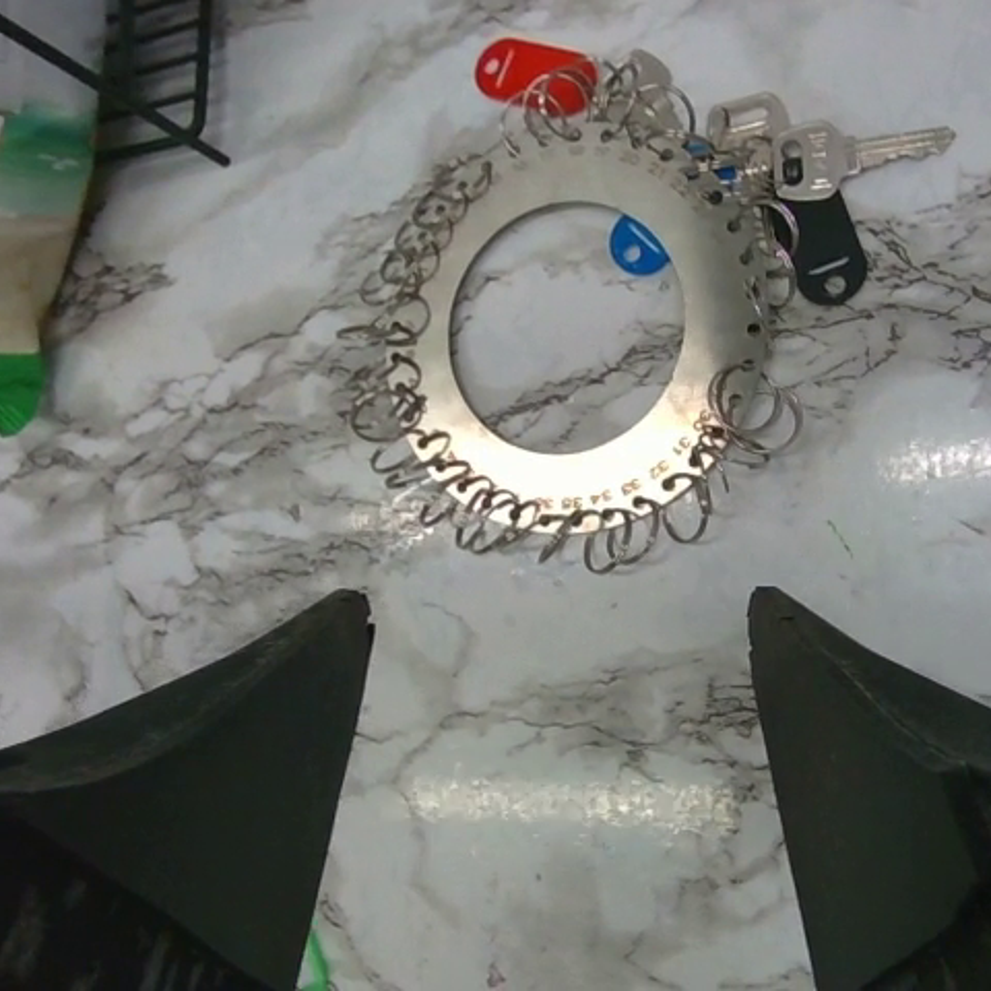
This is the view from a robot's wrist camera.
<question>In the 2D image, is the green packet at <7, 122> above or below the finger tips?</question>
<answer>above</answer>
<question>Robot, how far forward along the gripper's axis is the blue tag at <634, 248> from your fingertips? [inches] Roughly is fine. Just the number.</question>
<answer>6</answer>
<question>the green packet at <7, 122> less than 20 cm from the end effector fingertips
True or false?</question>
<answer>false</answer>
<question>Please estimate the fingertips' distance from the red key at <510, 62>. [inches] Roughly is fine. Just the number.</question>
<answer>9</answer>
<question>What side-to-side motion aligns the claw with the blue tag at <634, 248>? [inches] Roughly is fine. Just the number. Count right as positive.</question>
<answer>1</answer>
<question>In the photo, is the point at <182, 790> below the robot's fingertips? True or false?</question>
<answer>true</answer>
